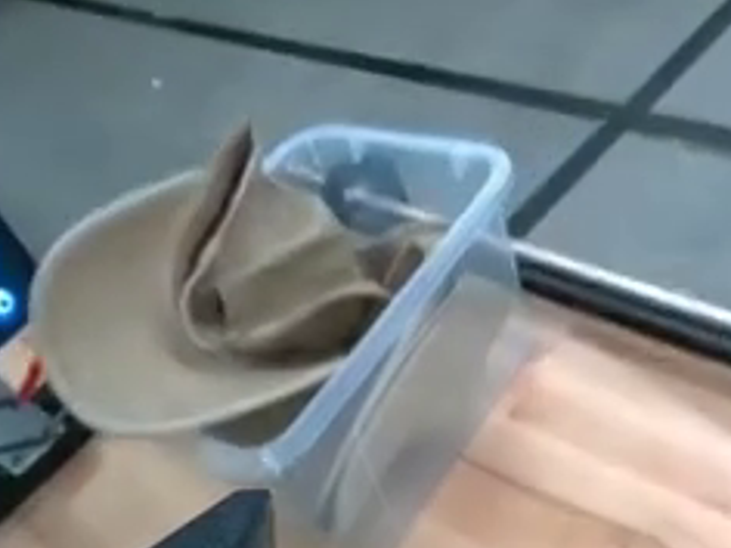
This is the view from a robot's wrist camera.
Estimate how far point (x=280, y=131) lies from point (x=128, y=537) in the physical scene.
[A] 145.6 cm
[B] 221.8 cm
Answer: [B]
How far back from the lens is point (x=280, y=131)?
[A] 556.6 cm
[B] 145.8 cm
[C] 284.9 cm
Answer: [C]
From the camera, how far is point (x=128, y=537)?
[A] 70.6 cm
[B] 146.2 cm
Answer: [A]
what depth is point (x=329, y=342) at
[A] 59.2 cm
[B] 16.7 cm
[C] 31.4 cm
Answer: [A]
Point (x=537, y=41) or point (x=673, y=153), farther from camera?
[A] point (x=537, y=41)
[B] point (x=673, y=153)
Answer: [A]
